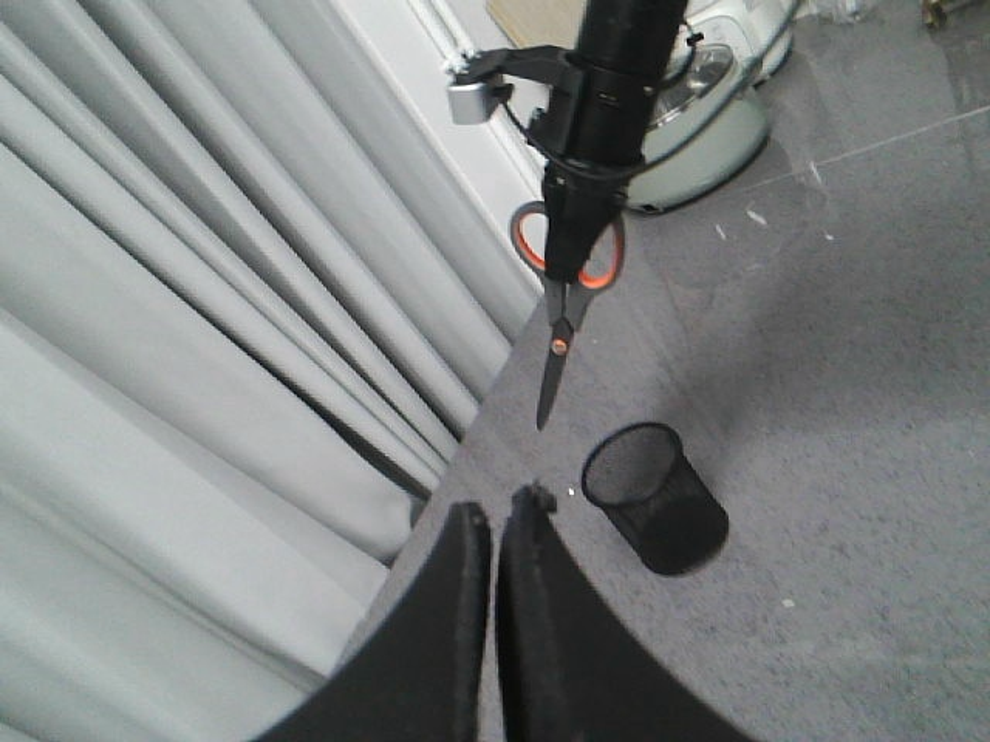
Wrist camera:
Question: How far does the camera sit from the scissors?
A) 13.6 inches
B) 8.5 inches
C) 5.3 inches
D) 21.7 inches
Answer: D

Question: how long is the thing, the bucket
A) 2.5 inches
B) 4.9 inches
Answer: B

Question: Please determine how far apart the scissors at (x=556, y=342) and the bucket at (x=658, y=498) are.
A) 3.1 inches
B) 5.6 inches
C) 1.7 inches
Answer: B

Question: Check whether the width of the bucket is under 5 inches.
A) No
B) Yes
Answer: B

